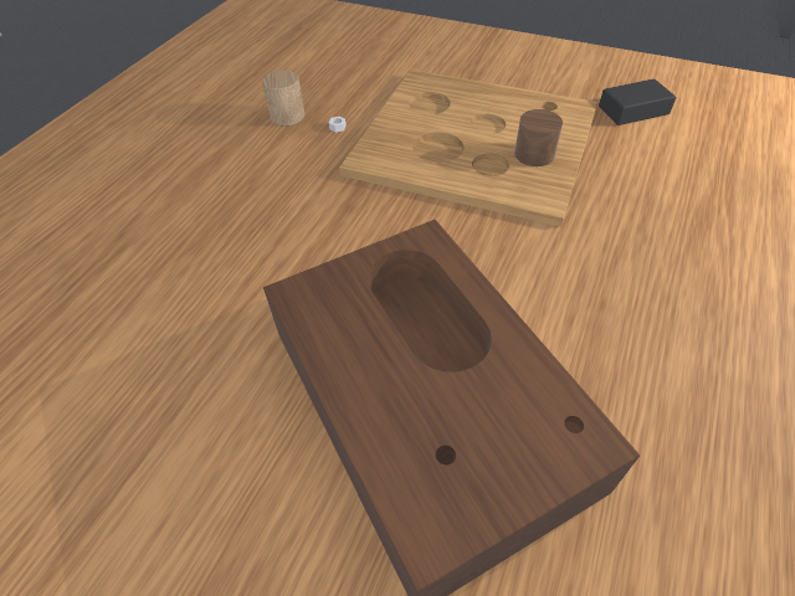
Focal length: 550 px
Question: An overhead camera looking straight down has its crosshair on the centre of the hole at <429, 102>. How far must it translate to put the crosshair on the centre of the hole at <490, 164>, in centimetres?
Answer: 12.5 cm

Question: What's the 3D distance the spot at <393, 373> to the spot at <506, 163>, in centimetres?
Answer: 29.7 cm

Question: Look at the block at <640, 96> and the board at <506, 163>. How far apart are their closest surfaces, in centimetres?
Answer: 0.6 cm

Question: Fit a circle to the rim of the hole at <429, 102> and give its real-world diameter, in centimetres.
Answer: 4.6 cm

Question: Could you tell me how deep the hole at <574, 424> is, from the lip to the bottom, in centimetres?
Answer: 0.7 cm

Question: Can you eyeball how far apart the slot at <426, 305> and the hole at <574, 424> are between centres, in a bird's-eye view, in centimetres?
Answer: 11.9 cm

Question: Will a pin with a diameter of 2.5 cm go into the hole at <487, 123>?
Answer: Yes

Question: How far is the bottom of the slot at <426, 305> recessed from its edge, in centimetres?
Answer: 3.1 cm

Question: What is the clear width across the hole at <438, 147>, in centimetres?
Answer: 5.2 cm

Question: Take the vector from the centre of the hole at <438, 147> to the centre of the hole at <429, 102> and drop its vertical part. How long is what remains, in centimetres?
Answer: 8.2 cm

